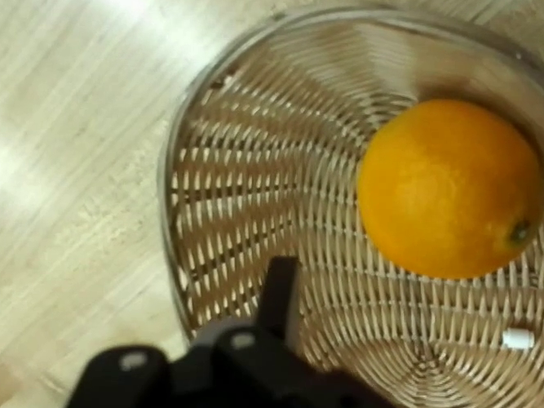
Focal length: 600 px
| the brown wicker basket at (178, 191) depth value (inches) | 8.3 |
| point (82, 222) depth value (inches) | 12.4 |
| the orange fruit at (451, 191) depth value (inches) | 6.6 |
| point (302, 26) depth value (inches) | 6.7 |
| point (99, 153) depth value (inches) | 11.4 |
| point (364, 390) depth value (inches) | 3.6 |
